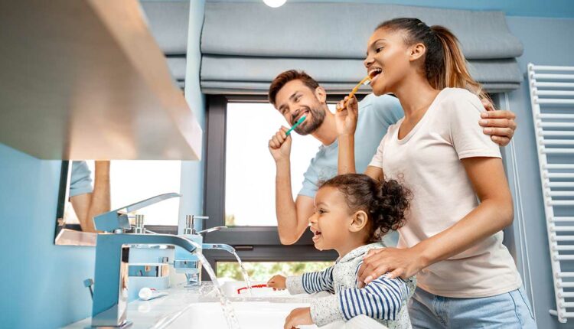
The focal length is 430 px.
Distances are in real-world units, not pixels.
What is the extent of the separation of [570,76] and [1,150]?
270 centimetres

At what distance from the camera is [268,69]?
223 centimetres

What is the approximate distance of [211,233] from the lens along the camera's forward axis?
7.28ft

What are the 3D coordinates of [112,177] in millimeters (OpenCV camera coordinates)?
(-424, 31, 1037)

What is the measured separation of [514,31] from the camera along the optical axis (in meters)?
2.49

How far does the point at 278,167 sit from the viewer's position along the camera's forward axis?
178 cm

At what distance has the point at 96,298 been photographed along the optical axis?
2.35 feet

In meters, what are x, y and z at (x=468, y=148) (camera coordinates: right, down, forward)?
(0.40, -0.03, 0.92)

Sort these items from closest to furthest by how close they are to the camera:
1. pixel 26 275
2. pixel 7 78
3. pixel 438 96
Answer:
pixel 7 78 → pixel 26 275 → pixel 438 96

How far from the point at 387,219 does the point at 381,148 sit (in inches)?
10.3

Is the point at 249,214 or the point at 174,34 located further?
the point at 249,214

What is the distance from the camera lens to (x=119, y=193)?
1.07m

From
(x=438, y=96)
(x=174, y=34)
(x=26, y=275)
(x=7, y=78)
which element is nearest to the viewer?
(x=7, y=78)

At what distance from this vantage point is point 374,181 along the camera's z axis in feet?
3.93

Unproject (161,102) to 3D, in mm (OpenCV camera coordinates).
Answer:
(-139, -69, 474)

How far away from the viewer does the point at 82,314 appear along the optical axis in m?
0.89

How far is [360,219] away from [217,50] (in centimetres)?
142

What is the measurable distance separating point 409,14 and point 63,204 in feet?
6.92

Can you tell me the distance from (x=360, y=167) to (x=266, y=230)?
2.46 ft

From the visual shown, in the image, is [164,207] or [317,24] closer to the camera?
[164,207]

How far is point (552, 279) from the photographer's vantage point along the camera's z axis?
88.0 inches

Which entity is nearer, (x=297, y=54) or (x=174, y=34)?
(x=174, y=34)

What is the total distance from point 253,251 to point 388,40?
54.6 inches
